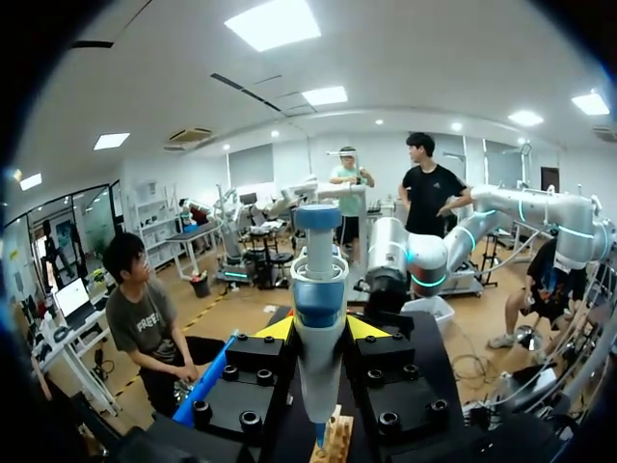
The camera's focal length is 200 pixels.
what is distance of pixel (194, 261) to the camera
Report lengths in feet. Return JSON.
Answer: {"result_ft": 8.9}
Need to know how much deeper pixel (429, 251) is than the blue-and-white pipette at (318, 290). Report lengths in feet. Return JSON.
Answer: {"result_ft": 1.2}
the depth at pixel (197, 131) in feet? Return JSON.
Answer: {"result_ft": 9.6}
Pixel (455, 302) is how far from the camera in feet? Return JSON.
Answer: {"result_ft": 6.0}
Please tell me the depth of pixel (476, 137) as seen from the camera. Report lengths in feet. Return JSON.
Answer: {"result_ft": 12.6}
Need to know if pixel (334, 415) is further from the camera than pixel (349, 204). Return JSON.
Answer: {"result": false}
